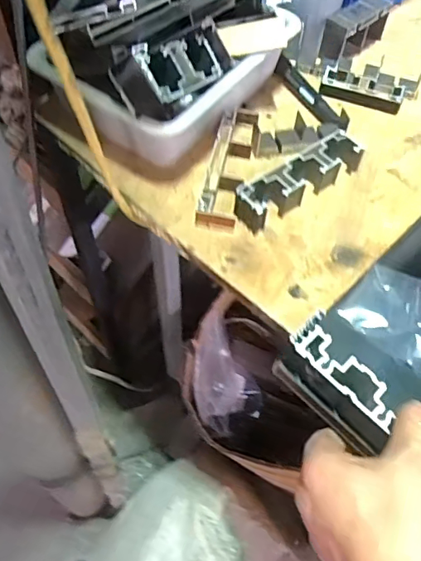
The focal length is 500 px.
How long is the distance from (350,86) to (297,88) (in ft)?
0.188

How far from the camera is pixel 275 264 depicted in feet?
1.398

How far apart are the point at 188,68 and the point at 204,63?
1.11 inches

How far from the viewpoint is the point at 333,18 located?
1.808 ft

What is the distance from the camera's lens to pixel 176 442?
4.000 ft

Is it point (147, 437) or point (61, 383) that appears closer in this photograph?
point (61, 383)

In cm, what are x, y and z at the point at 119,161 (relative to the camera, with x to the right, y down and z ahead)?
(-8.9, -11.7, 48.6)

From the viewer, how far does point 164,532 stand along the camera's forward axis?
94.5cm

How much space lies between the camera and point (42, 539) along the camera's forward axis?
114.9 centimetres

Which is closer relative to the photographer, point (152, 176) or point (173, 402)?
point (152, 176)

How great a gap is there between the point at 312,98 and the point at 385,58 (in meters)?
0.134

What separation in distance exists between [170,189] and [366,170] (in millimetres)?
197

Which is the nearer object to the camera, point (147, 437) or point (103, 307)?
point (103, 307)

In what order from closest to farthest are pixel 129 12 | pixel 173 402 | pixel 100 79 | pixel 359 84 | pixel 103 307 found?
pixel 100 79
pixel 129 12
pixel 359 84
pixel 103 307
pixel 173 402

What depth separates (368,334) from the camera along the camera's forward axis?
38.4 centimetres

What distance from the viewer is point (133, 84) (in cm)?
39.8

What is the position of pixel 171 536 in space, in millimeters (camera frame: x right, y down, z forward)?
(-69, 454, 916)

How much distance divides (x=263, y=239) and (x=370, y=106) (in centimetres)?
22.9

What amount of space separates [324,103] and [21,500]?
3.583ft

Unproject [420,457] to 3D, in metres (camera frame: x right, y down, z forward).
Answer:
(0.113, 0.095, 0.271)

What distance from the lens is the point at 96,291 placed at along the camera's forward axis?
0.927 metres

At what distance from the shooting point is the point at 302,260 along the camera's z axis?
430mm

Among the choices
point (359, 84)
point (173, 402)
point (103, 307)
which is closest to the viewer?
point (359, 84)
